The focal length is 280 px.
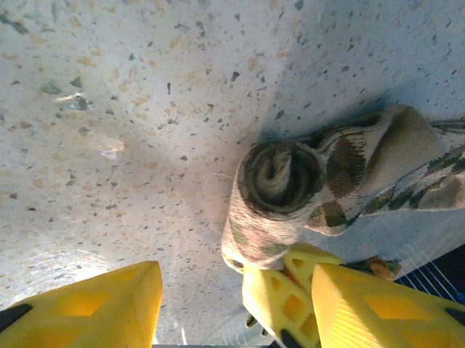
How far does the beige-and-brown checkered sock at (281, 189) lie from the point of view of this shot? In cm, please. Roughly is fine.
approx. 10 cm
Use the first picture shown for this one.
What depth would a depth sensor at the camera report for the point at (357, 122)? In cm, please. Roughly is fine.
approx. 13 cm
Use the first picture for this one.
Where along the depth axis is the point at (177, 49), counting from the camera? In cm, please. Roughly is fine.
approx. 8 cm
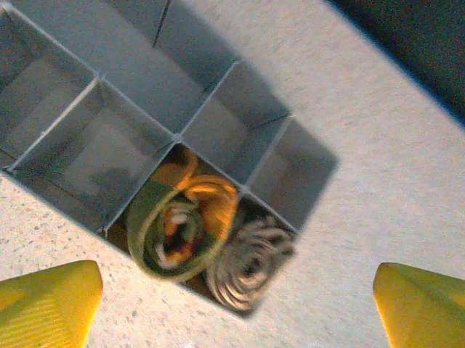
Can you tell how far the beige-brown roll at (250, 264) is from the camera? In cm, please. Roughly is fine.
approx. 20 cm
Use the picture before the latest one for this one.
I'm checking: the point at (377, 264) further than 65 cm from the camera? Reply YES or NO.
NO
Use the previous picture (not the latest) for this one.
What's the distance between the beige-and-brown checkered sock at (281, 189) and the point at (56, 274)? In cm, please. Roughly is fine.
approx. 11 cm
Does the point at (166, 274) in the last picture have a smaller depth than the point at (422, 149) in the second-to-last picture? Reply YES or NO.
NO
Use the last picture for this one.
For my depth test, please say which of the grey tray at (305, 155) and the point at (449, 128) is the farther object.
the point at (449, 128)
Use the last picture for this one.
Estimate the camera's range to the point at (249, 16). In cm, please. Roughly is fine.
approx. 31 cm
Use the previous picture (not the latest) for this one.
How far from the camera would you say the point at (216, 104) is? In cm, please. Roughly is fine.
approx. 9 cm
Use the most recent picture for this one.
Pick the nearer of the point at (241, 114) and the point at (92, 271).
the point at (92, 271)
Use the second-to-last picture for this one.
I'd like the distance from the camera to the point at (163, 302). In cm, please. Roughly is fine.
approx. 21 cm
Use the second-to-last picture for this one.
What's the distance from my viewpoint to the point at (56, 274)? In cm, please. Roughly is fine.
approx. 13 cm
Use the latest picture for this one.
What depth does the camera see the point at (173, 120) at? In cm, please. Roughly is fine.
approx. 27 cm
